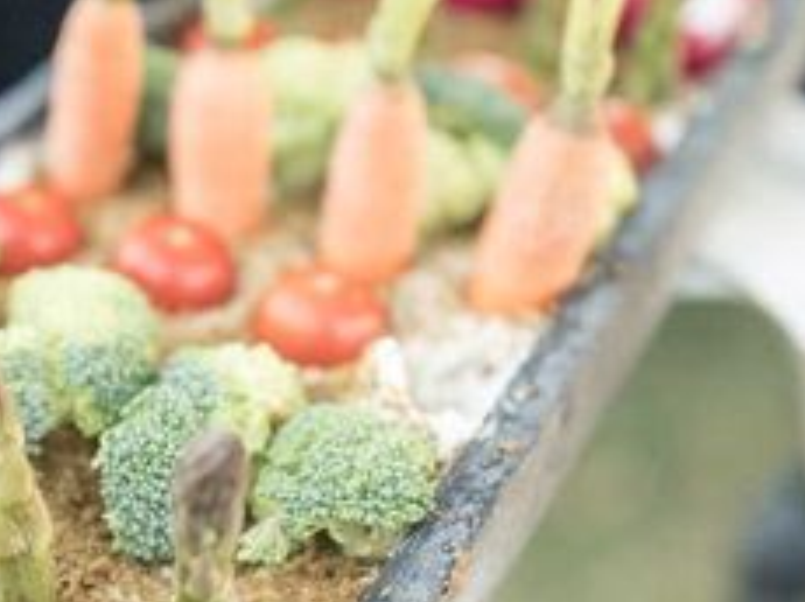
The real-world length of the broccoli floret at (x=176, y=425) comes to approximately 3.8 cm.
The cherry tomato at (x=320, y=316) measures 2.3 cm across.
The depth of the broccoli floret at (x=176, y=425) is 48.8 cm.
The cherry tomato at (x=320, y=316) appears at a camera distance of 53.9 cm.
